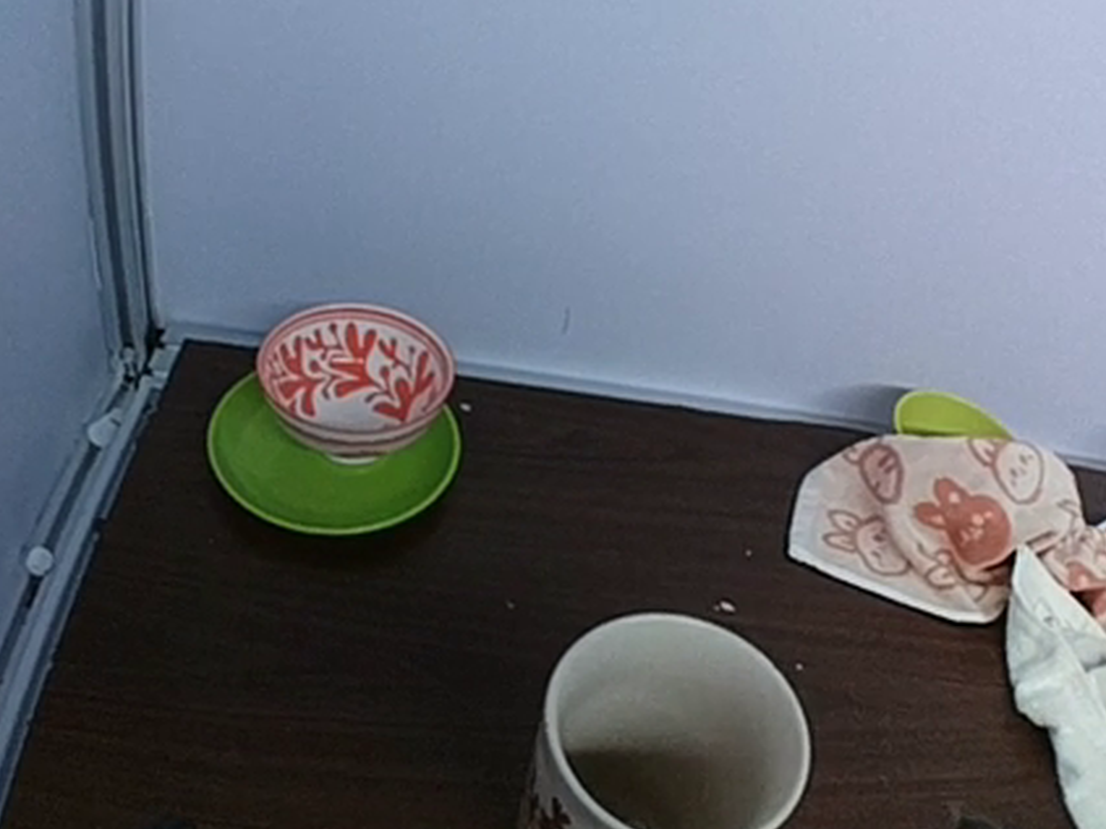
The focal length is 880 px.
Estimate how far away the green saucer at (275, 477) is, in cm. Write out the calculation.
Actual span ≈ 14.5 cm
Edge pixels: (208, 441), (448, 484)
Apparent span = √((448 - 208)² + (484 - 441)²) = 244 px
Depth = focal length · actual span / apparent span = 880 · 14.5 / 244 = 52.3 cm
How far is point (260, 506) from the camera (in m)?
0.469
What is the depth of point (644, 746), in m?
0.339
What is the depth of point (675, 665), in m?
0.317
